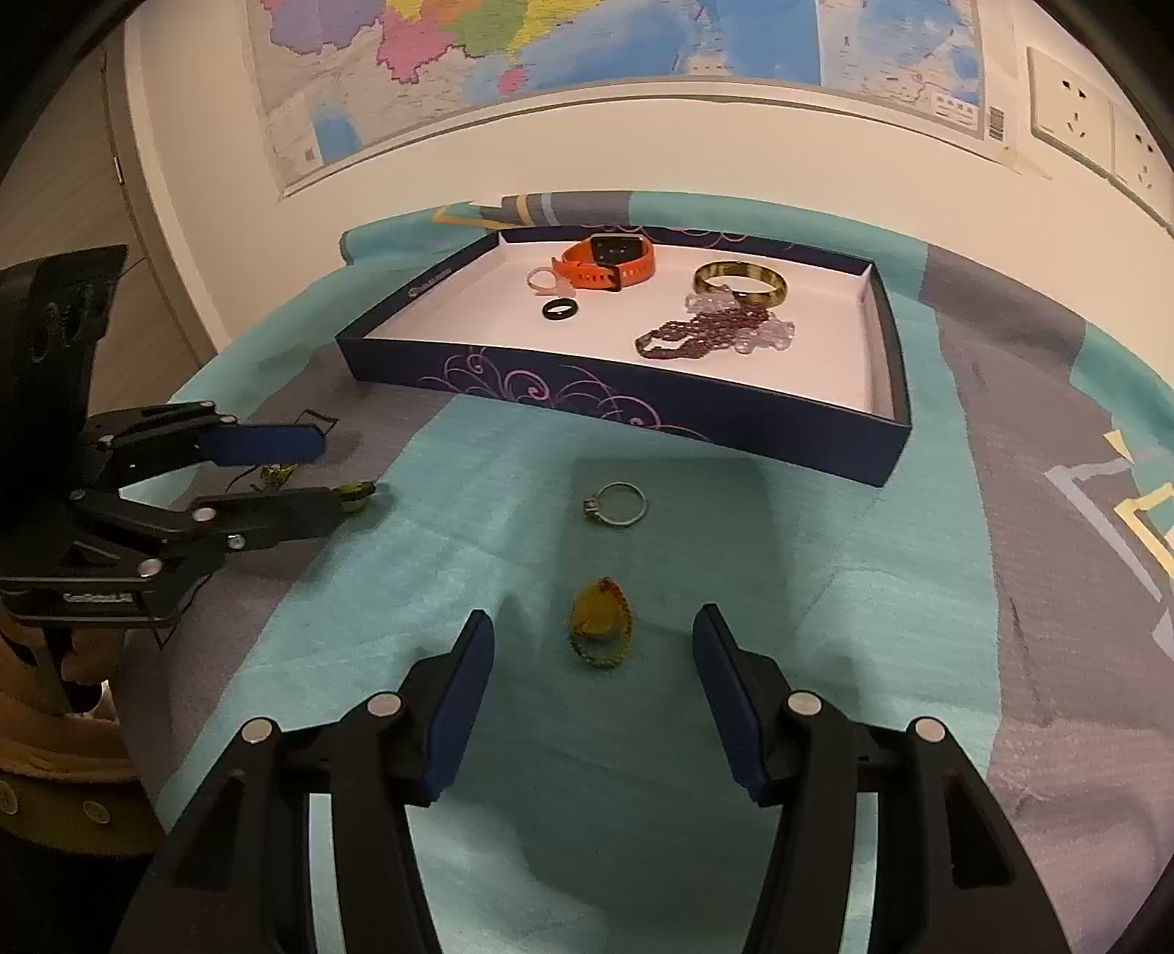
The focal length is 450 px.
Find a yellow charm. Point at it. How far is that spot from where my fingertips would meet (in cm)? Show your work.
Where the fingertips would meet: at (593, 631), depth ≈ 12.9 cm
Yellow charm: at (599, 624), depth ≈ 12.3 cm
Ahead = object depth − fingertip depth = 12.3 − 12.9 = -0.6 cm
Right of the fingertips ≈ 0.1 cm
Down from the fingertips ≈ -0.4 cm
Straight-line distance = √(ahead² + right² + down²) = √((-0.6)² + 0.1² + (-0.4)²) = 0.7 cm
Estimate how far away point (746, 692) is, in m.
0.080
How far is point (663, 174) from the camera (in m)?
0.308
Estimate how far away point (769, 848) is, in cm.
8.1
